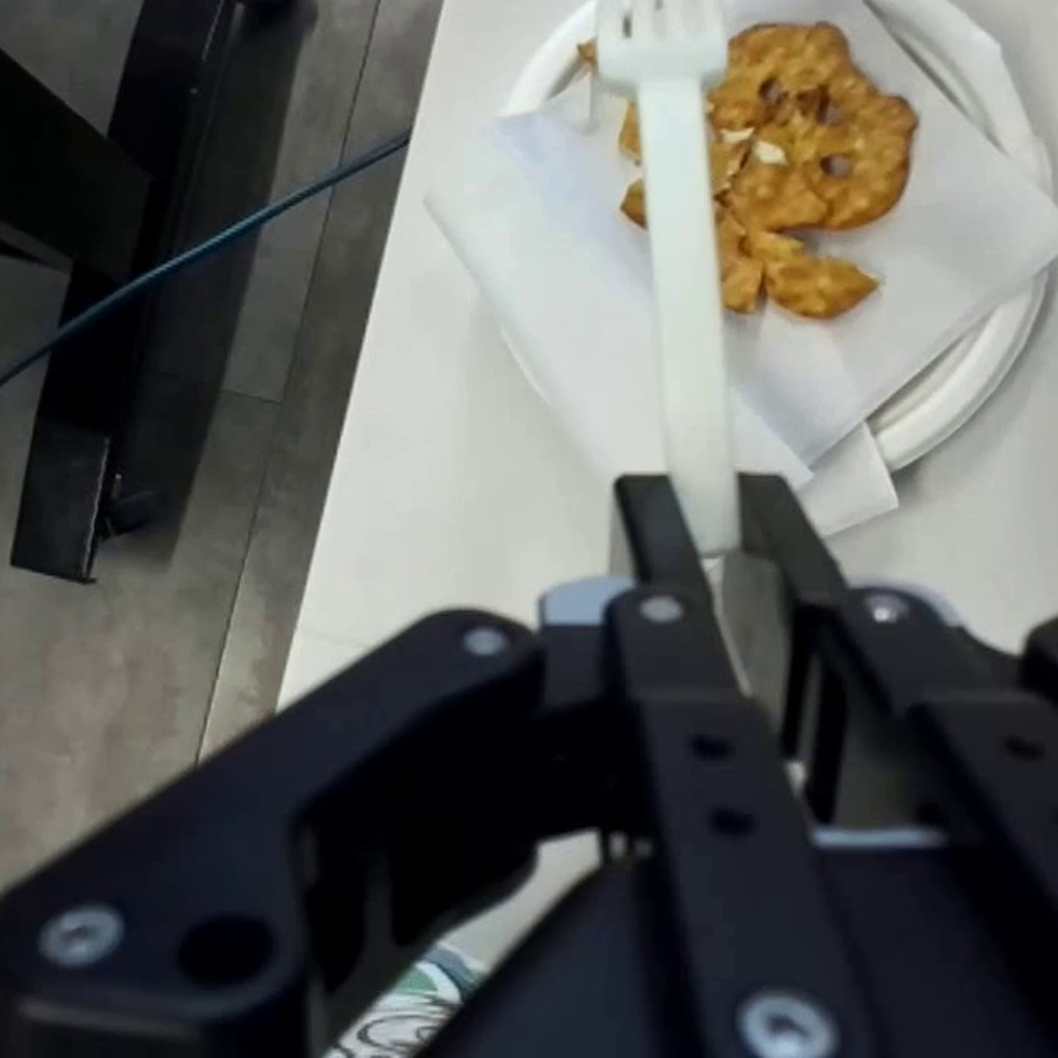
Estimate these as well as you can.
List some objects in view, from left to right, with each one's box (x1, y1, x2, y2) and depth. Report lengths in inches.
1. white napkin: [427, 127, 898, 533]; 12.2 in
2. brown fried food: [707, 24, 852, 130]; 13.0 in
3. brown fried food: [707, 133, 751, 196]; 12.9 in
4. brown fried food: [715, 208, 764, 312]; 12.8 in
5. brown fried food: [726, 150, 832, 231]; 12.9 in
6. brown fried food: [758, 91, 916, 229]; 12.9 in
7. brown fried food: [763, 256, 877, 319]; 12.8 in

